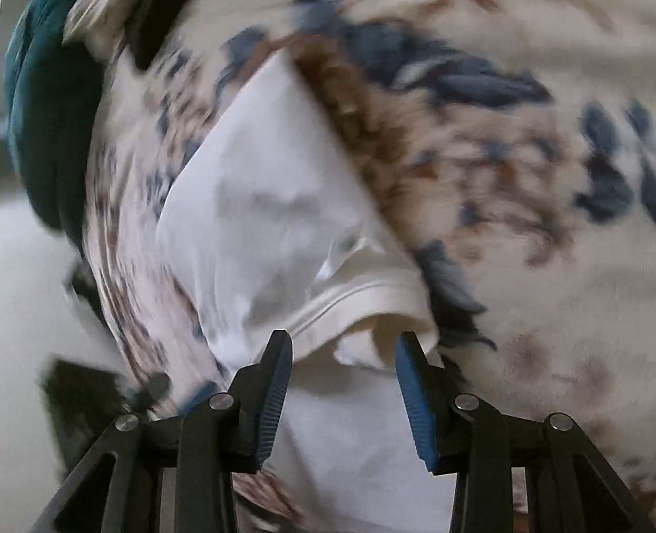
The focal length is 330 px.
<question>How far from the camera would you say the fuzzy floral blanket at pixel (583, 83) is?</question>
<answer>About 3.3 in</answer>
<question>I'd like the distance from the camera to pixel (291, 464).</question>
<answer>About 11.4 in</answer>
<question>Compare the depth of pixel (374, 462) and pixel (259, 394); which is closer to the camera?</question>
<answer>Pixel (259, 394)</answer>
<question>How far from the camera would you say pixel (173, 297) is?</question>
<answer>About 14.7 in</answer>
